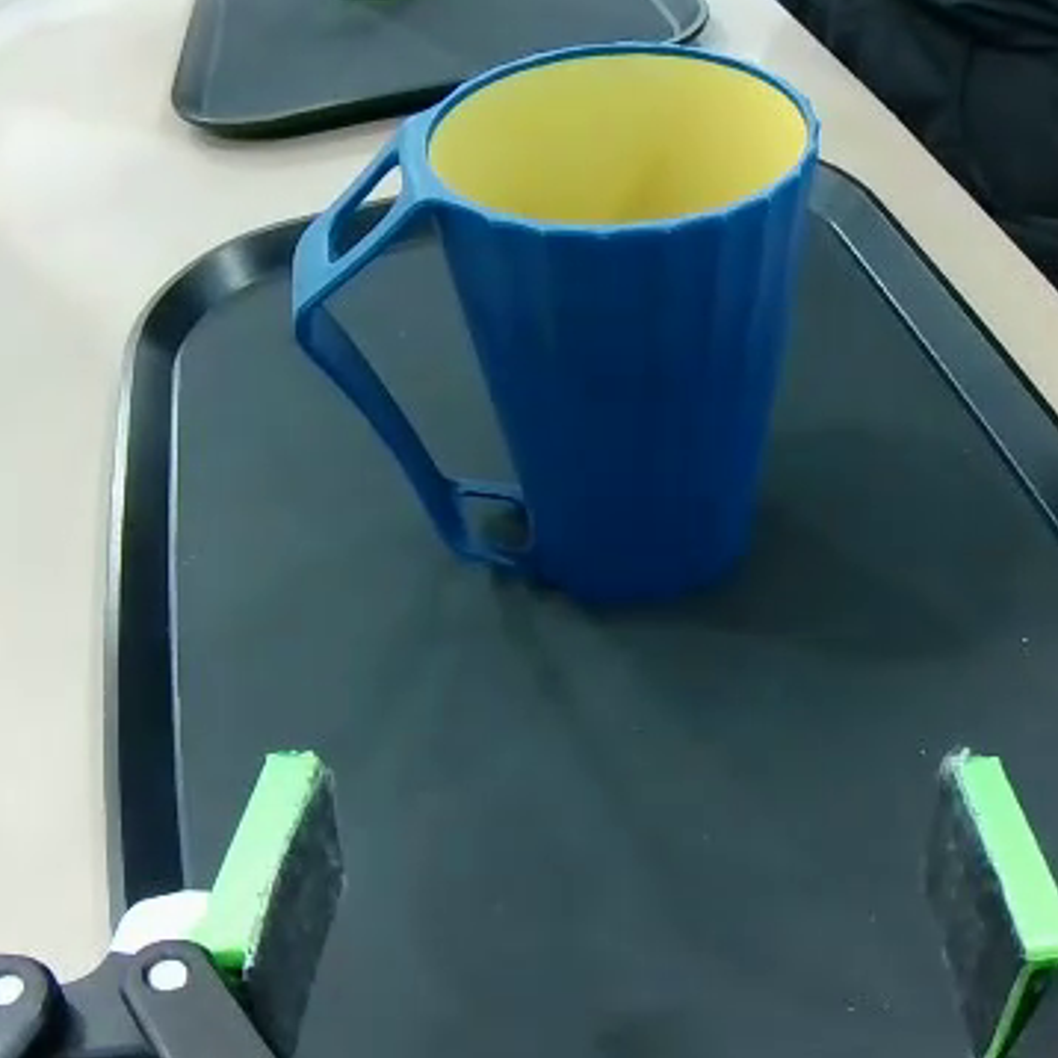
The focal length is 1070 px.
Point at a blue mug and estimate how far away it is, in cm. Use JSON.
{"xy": [610, 190], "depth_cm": 24.8}
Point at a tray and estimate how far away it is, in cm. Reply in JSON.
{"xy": [636, 920], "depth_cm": 21.4}
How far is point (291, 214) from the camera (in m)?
0.408
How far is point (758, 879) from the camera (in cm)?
22.0
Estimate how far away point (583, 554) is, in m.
0.257
